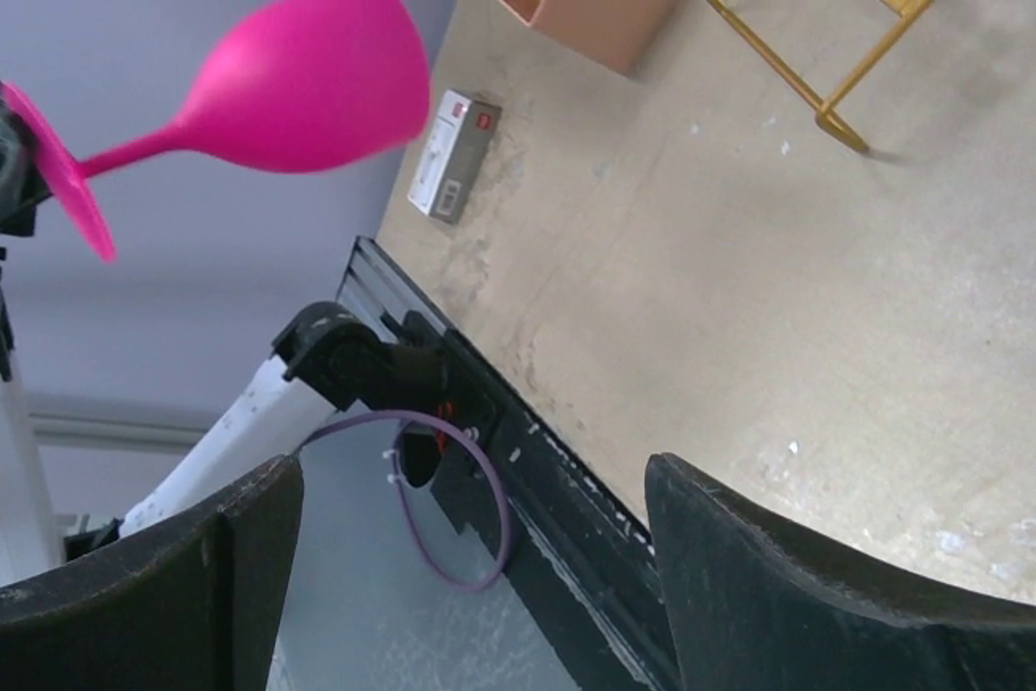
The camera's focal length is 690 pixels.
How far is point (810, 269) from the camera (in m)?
0.36
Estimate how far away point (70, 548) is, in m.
0.53
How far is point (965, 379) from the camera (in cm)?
29.4
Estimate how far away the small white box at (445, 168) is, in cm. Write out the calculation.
Real span ≈ 11.0 cm
Edge pixels: (427, 215), (474, 98)
Span in pixels = sqrt((474 - 427)^2 + (215 - 98)^2) = 126 px
Distance = focal length * real span / span in pixels = 690 * 11.0 / 126 = 60.2 cm
